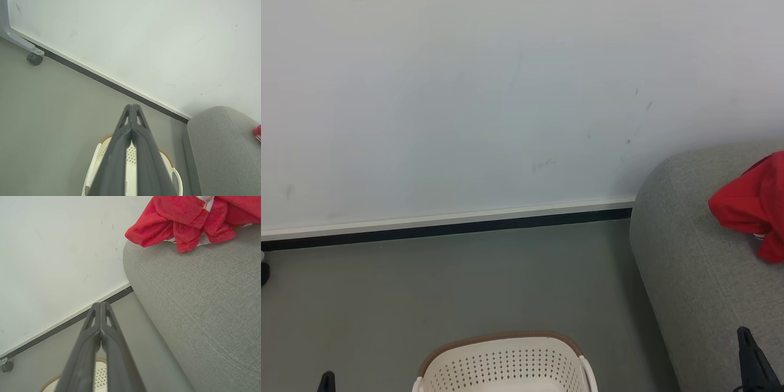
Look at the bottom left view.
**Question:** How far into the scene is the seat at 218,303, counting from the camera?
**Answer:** around 21.6 centimeters

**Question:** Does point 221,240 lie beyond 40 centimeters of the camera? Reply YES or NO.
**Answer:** NO

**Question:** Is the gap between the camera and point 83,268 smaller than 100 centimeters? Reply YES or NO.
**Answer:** YES

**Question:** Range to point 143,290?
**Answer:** around 38.2 centimeters

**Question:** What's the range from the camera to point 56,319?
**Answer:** around 79.1 centimeters

